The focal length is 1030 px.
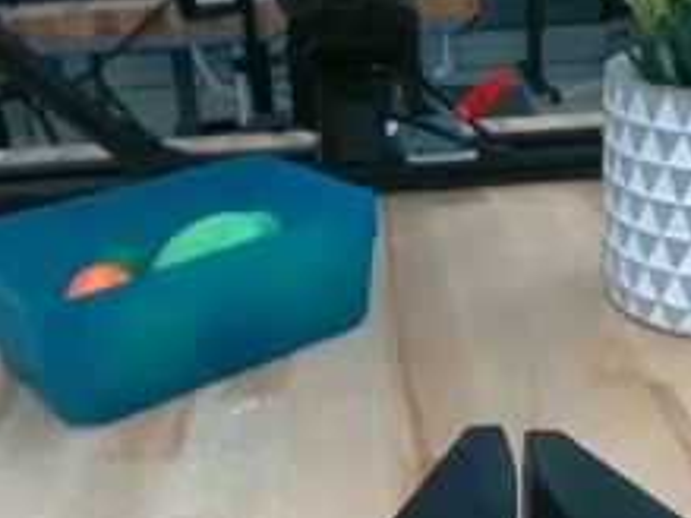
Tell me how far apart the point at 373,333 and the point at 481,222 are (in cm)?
16.7

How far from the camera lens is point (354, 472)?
0.417 m

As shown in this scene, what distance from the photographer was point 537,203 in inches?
27.32

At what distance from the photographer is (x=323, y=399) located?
1.557ft

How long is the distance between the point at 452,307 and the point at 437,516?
1.561 feet

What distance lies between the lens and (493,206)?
694mm

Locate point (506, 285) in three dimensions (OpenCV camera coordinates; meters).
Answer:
(0.092, 0.015, 0.575)

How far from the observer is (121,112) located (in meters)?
0.734

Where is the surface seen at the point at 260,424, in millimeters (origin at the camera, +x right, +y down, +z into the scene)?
(-36, 74, 458)

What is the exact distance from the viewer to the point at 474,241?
64.1cm

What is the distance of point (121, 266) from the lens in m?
0.540

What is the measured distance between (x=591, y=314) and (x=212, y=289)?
0.198 m

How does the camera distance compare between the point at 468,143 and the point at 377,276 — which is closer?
the point at 377,276

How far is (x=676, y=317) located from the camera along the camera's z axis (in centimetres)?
49.7

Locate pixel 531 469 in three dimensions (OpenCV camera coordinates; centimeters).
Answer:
(1.7, 1.9, 9.3)

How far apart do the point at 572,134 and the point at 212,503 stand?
1.542ft

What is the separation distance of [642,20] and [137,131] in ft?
1.218

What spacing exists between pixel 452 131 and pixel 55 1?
1.229 meters

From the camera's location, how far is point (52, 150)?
89.8 centimetres
